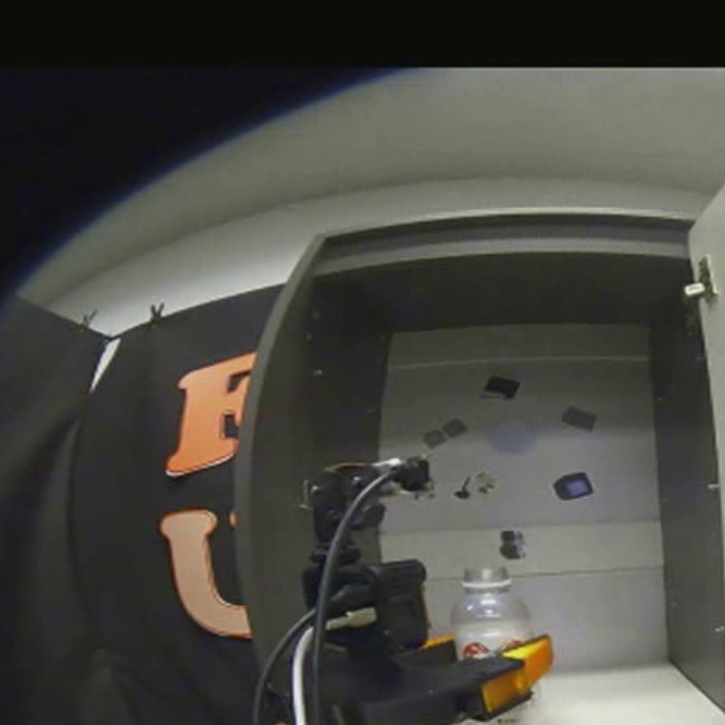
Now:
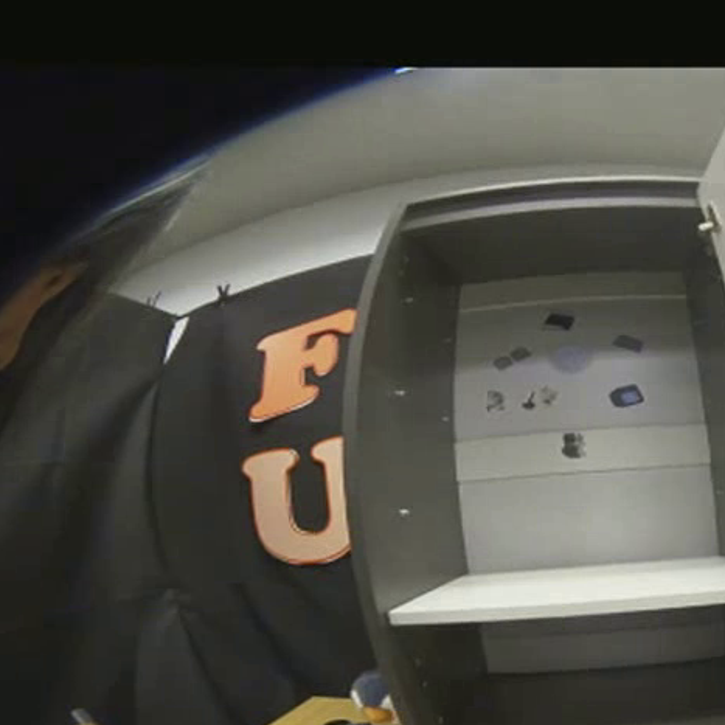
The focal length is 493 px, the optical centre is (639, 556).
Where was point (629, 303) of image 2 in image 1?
[582, 369]
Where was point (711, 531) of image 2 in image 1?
[662, 640]
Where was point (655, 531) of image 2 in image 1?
[600, 641]
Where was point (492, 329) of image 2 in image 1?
[425, 395]
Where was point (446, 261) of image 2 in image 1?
[381, 302]
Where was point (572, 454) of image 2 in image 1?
[510, 554]
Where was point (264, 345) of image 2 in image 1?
[186, 382]
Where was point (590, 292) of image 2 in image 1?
[540, 350]
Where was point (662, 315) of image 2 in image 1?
[620, 384]
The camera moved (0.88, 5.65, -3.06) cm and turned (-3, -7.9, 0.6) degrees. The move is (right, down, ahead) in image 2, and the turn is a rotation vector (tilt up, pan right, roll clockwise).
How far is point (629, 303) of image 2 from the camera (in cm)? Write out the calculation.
Match in image 1: (582, 369)
Lens distortion: too large to triangulate
Depth ≈ 29.5 cm
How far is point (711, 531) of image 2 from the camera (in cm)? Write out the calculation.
Match in image 1: (662, 640)
Lens distortion: too large to triangulate
Depth ≈ 30.9 cm
